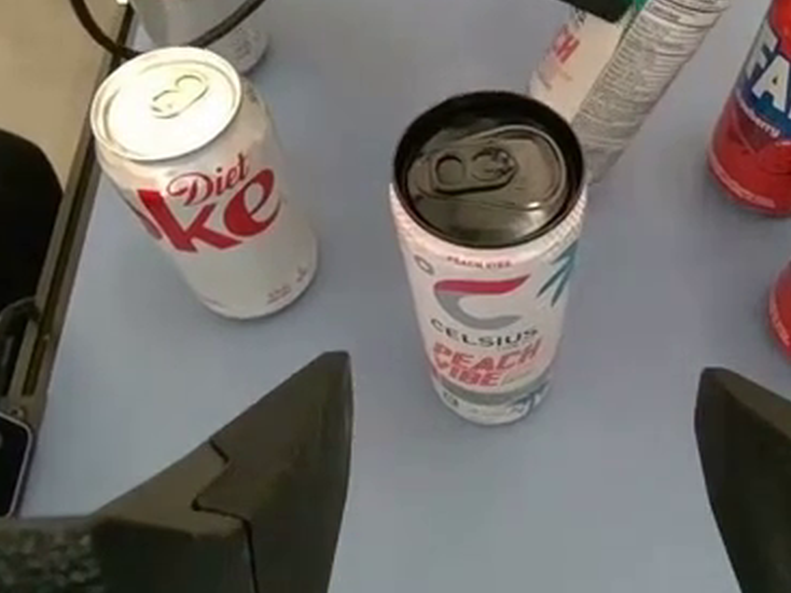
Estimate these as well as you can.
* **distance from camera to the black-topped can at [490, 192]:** 0.194m
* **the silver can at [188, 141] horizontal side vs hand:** left
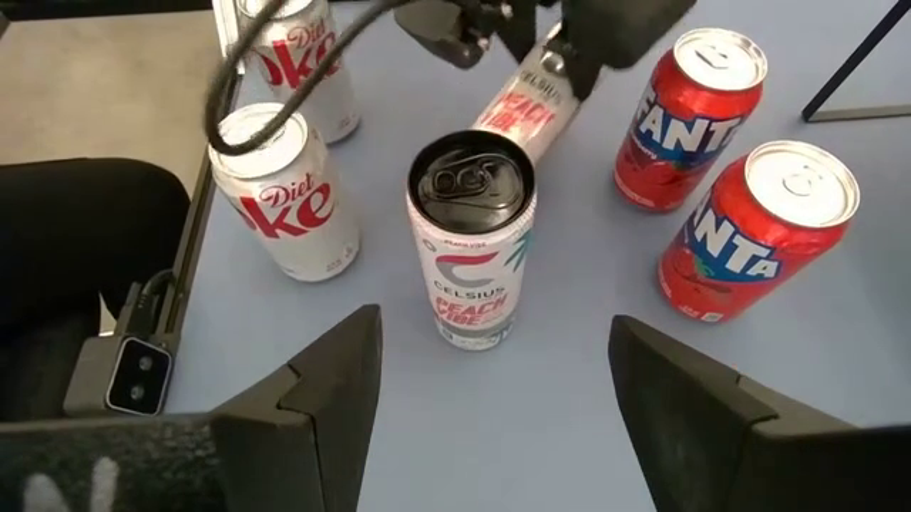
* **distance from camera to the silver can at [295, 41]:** 0.317m
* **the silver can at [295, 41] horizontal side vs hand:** left
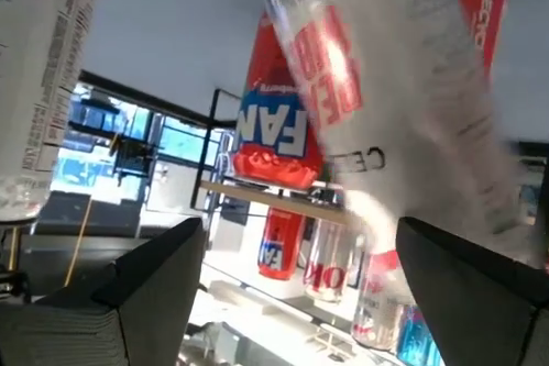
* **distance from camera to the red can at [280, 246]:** 0.509m
